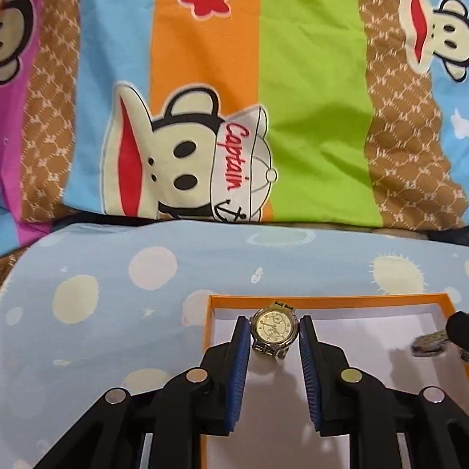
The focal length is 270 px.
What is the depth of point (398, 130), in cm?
32.5
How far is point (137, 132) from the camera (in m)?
0.25
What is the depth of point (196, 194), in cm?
29.2
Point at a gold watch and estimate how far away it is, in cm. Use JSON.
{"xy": [274, 325], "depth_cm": 12.3}
